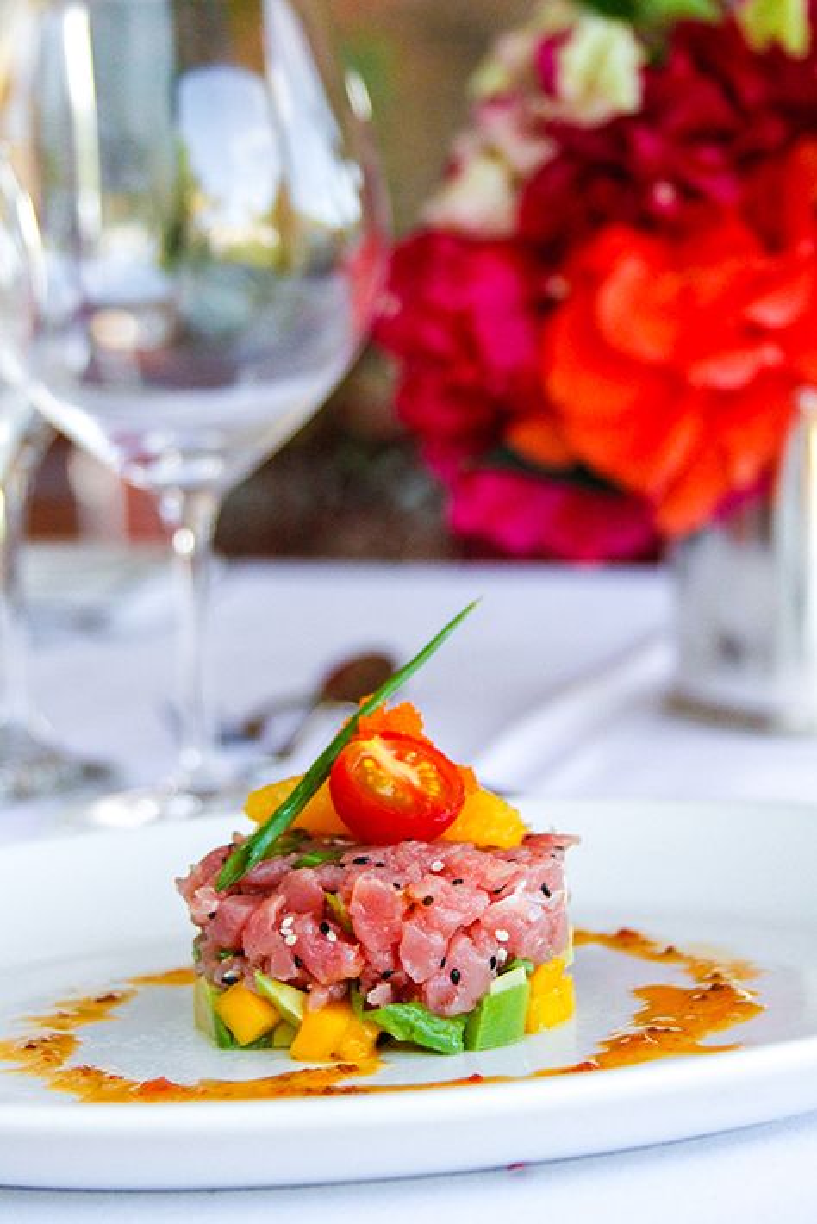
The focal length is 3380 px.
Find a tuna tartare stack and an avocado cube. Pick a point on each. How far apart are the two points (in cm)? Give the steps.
Tuna tartare stack: pixel (380, 909), depth ~ 65.3 cm
Avocado cube: pixel (500, 1012), depth ~ 64.9 cm
Offset in the image plane ~ 3.0 cm
Depth offset = 65.3 - 64.9 = 0.4 cm
Total distance = sqrt(offset in the image plane**2 + depth offset**2) = sqrt(3.0**2 + 0.4**2) = 3.0 cm
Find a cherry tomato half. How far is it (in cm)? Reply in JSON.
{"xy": [395, 788], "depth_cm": 65.5}
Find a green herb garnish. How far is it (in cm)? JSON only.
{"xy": [323, 769], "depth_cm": 66.5}
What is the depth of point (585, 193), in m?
0.99
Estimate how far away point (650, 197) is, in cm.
97.4
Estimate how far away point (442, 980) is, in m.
0.65
